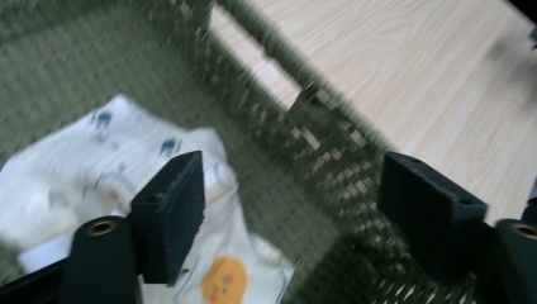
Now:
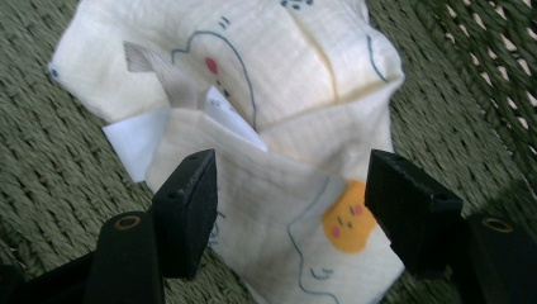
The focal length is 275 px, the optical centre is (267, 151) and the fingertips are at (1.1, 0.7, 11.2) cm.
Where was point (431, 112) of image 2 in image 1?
[276, 201]
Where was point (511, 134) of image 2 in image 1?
[325, 207]
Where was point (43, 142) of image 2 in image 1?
out of view
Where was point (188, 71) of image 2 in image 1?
[95, 202]
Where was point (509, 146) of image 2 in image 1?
[327, 214]
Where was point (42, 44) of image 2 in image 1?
out of view
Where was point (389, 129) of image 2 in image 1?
[242, 218]
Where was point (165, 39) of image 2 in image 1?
[77, 182]
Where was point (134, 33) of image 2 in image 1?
[52, 180]
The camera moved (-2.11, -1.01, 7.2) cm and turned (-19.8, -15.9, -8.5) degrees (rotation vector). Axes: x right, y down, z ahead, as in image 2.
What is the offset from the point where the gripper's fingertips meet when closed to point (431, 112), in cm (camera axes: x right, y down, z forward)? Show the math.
Match in image 1: (276, 201)
Lens distortion: small
With the camera's turn undone = (276, 201) rotated by (19.8, 15.9, 8.5) degrees = (355, 112)
Parallax in x = 355 − 431 = -76 px
Pixels from centre = 355 − 267 = 88 px
Depth = (focal length × move right − pixels from centre × move ahead) ÷ parallax = (275 × (-2.11) − 88 × 7.2) ÷ (-76) = (-580.25 − 633.6) ÷ (-76) = -1213.85 ÷ (-76) = 16.0 cm
Right of the camera = (x − centre x) × depth ÷ focal length = (431 − 267) × 16.0 ÷ 275 = 9.5 cm
Down from the camera = (y − centre y) × depth ÷ focal length = (112 − 151) × 16.0 ÷ 275 = -2.3 cm
Offset = (right, down, depth) − fingertips = (9.5, -2.3, 16.0) − (1.1, 0.7, 11.2) = (8.4, -3.0, 4.8) cm
Is that point where the fingertips would close? no
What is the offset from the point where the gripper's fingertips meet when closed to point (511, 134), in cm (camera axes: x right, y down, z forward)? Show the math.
Match in image 1: (325, 207)
Lens distortion: small
With the camera's turn undone = (325, 207) rotated by (19.8, 15.9, 8.5) degrees = (408, 126)
Parallax in x = 408 − 511 = -103 px
Pixels from centre = 408 − 267 = 141 px
Depth = (focal length × move right − pixels from centre × move ahead) ÷ parallax = (275 × (-2.11) − 141 × 7.2) ÷ (-103) = (-580.25 − 1015.2) ÷ (-103) = -1595.45 ÷ (-103) = 15.5 cm
Right of the camera ≈ 13.9 cm
Down from the camera ≈ -0.9 cm
Offset = (right, down, depth) − fingertips = (13.9, -0.9, 15.5) − (1.1, 0.7, 11.2) = (12.8, -1.6, 4.3) cm
Is that point where the fingertips would close? no
